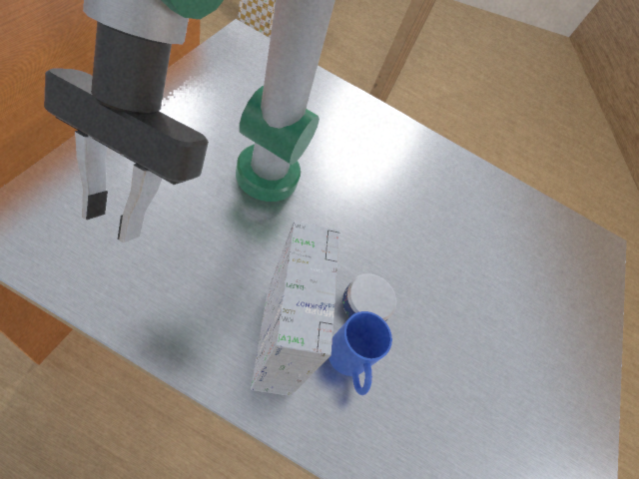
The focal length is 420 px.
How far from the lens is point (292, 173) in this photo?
772mm

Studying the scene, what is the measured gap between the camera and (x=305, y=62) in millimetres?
540

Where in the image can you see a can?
(369, 296)

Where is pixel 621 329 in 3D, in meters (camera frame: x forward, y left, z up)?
(0.831, -0.595, -0.178)

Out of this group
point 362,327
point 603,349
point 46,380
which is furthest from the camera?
point 46,380

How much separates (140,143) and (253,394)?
0.400m

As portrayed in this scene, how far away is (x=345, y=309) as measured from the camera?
2.253 feet

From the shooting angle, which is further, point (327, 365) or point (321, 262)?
point (327, 365)

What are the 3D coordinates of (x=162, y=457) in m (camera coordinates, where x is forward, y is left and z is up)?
(1.250, 0.466, -0.646)

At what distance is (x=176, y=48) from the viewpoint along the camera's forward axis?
105.9 centimetres

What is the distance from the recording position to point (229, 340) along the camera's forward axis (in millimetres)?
621

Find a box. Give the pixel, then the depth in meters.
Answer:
[298, 310], 0.448 meters

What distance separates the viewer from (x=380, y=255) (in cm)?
77.2

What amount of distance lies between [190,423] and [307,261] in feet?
3.511

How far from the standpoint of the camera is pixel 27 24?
0.668 metres

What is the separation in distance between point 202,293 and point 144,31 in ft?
1.409

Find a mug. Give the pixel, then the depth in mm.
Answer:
(364, 342), 671 mm

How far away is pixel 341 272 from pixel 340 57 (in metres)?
2.110

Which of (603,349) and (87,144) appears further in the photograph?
(603,349)

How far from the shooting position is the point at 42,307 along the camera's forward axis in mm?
589
